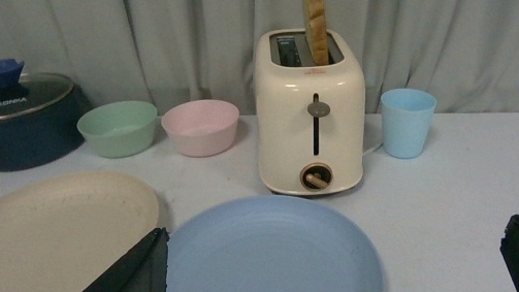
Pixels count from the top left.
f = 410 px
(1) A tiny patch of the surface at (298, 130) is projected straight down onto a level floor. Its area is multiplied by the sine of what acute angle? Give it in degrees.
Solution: 1°
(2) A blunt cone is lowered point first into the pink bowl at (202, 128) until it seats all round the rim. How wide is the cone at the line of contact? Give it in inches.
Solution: 4 inches
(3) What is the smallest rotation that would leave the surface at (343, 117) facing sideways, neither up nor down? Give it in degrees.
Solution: 5°
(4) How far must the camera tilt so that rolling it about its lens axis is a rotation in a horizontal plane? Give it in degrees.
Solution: 58°
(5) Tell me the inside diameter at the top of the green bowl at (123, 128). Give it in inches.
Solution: 4 inches
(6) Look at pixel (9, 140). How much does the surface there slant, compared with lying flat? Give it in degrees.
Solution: 85°
